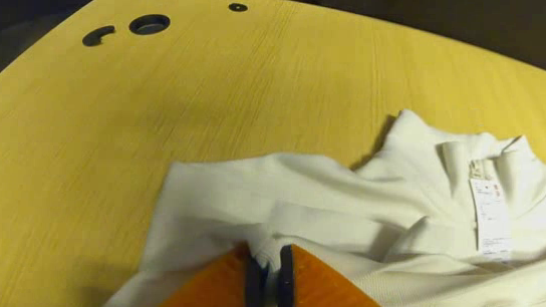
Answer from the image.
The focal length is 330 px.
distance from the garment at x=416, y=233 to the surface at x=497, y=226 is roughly 4 inches
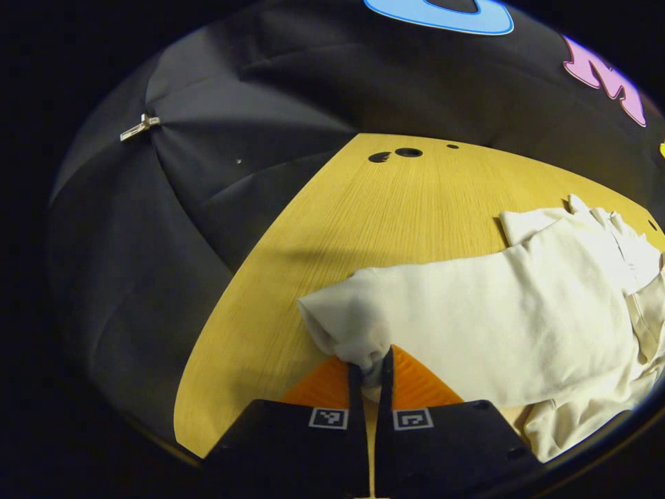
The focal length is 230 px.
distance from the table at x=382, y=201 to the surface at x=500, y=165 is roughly 11 inches
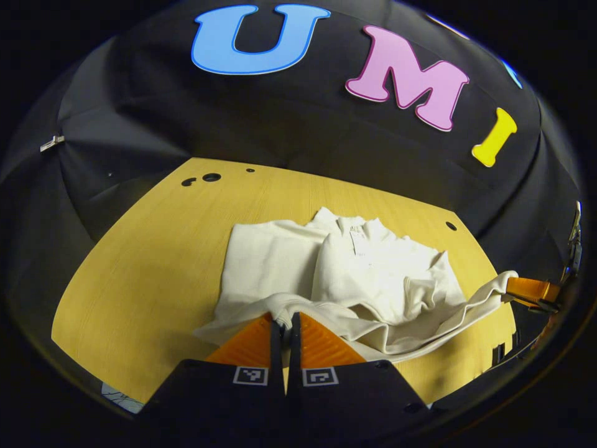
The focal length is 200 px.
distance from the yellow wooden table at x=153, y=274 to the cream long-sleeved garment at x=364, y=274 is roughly 14 inches
